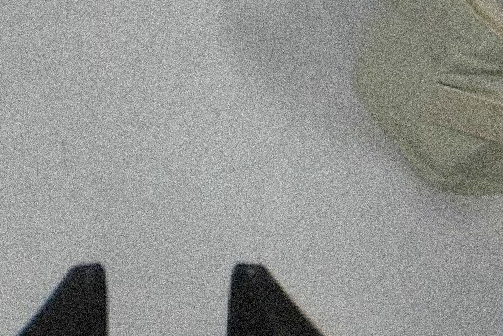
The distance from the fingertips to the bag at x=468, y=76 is 14 inches.
